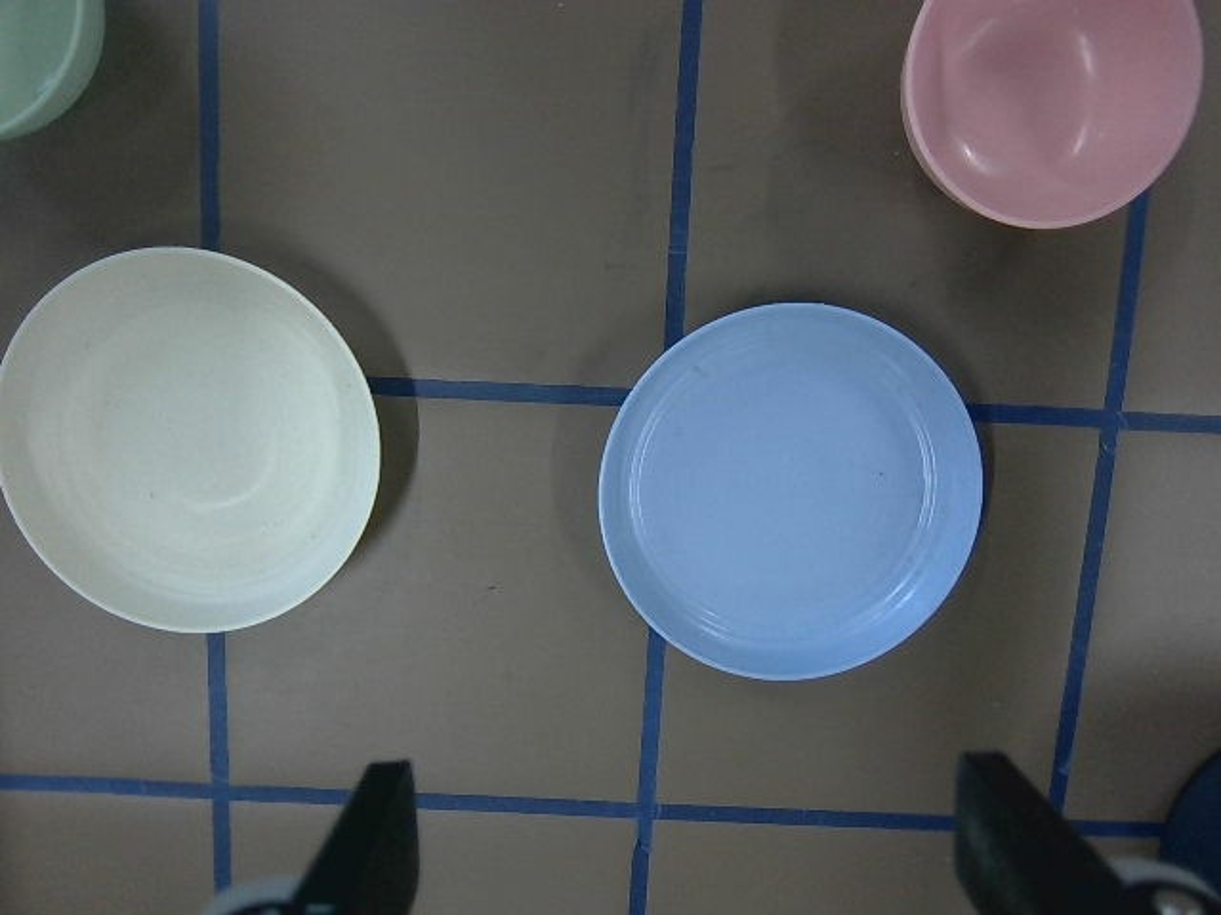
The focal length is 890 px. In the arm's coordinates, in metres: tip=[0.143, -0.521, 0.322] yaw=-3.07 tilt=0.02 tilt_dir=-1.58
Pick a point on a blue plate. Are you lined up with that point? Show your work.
Blue plate: at (792, 487)
Going straight down, the gripper lands at: (637, 511)
Error right in the picture ~ 0.085 m
Error up in the picture ~ 0.011 m
Picture right, in the arm's axes = (cos(yaw), sin(yaw)) = (cos(-3.07), sin(-3.07)) = (-0.997, -0.072)
Picture up, in the arm's axes = (-sin(yaw), cos(yaw)) = (0.072, -0.997)
Move = error right * picture right + error up * picture up = 0.085 * (-0.997, -0.072) + 0.011 * (0.072, -0.997) = (-0.084, -0.017) m
Goal = tip + move = (0.143, -0.521) + (-0.084, -0.017) = (0.059, -0.538) m
Length of the move = sqrt((-0.084)**2 + (-0.017)**2) = 0.086 m
Lined up (within 0.02 m)? 0.086 >= 0.02, so no
